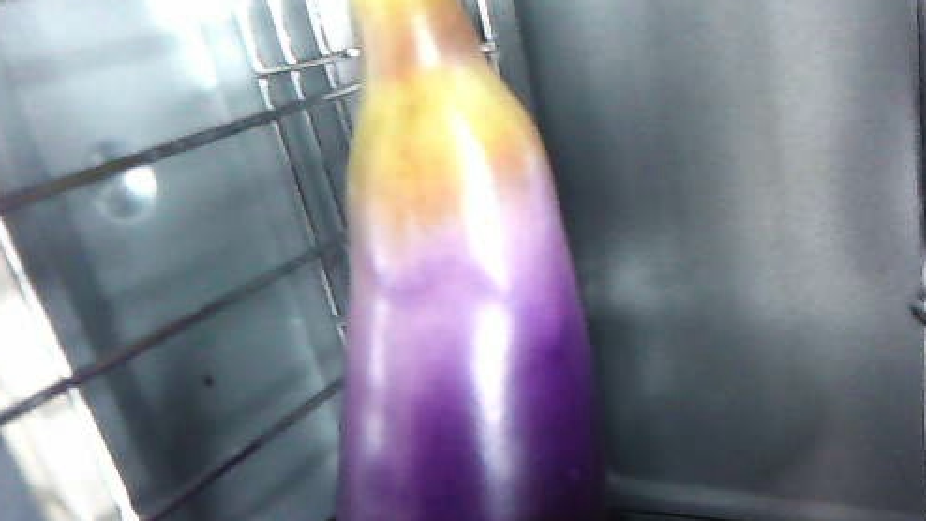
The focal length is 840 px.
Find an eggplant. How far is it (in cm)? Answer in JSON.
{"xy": [456, 439], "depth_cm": 9.1}
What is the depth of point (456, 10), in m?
0.100
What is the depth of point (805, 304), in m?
0.245
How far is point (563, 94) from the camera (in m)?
0.254
